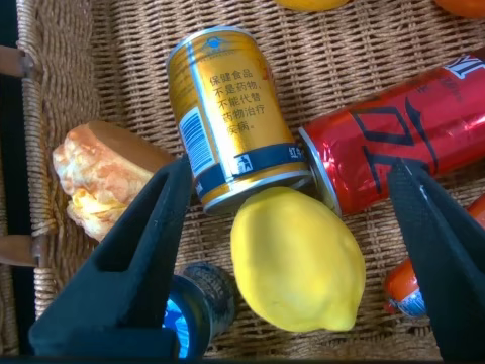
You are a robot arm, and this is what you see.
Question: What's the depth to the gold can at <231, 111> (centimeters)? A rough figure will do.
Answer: That's 18 centimeters.

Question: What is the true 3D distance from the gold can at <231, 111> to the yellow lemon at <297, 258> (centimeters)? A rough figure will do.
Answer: 8 centimeters or so.

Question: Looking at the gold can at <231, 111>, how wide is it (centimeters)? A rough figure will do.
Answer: roughly 6 centimeters

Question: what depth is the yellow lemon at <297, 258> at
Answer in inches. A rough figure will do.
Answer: 6 inches or so.

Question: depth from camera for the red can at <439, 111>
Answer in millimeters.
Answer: It's 170 millimeters away.

